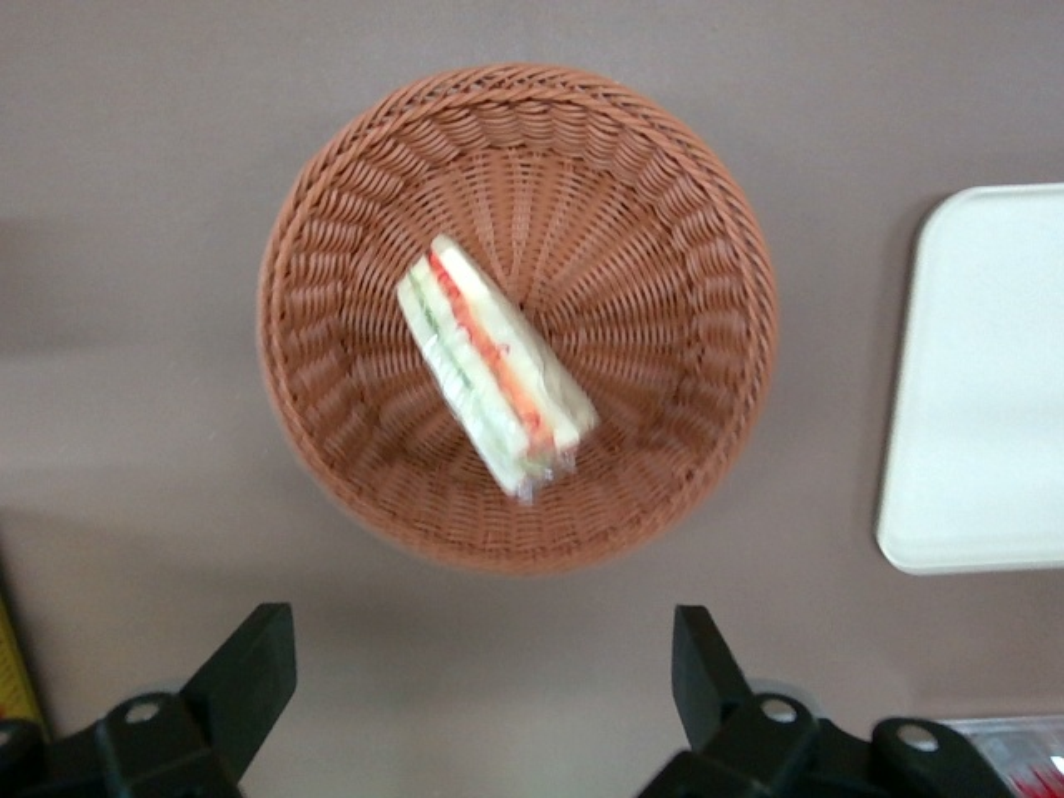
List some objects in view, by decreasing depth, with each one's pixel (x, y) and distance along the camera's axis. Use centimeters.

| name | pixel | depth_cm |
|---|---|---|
| white plastic tray | [975, 467] | 45.3 |
| brown wicker basket | [619, 233] | 38.6 |
| wrapped sandwich | [522, 413] | 31.2 |

